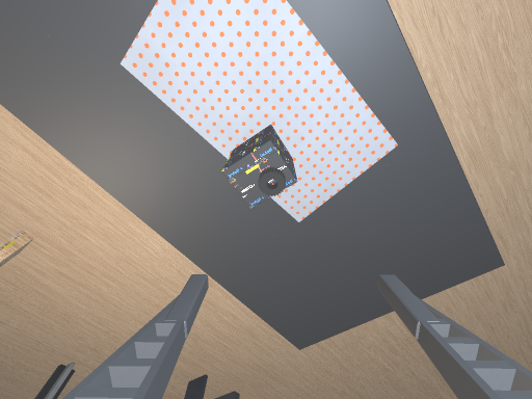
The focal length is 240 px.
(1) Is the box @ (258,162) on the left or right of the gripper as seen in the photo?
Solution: Left.
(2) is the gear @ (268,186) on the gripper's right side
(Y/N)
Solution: N.
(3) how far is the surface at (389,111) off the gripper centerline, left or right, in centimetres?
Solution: 17.0 cm right.
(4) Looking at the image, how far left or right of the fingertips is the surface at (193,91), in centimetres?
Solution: 12.2 cm left.
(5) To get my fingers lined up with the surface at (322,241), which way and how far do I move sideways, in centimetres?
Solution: 9.7 cm right.
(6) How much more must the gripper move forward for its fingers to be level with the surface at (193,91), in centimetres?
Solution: Approx. 28.5 cm.
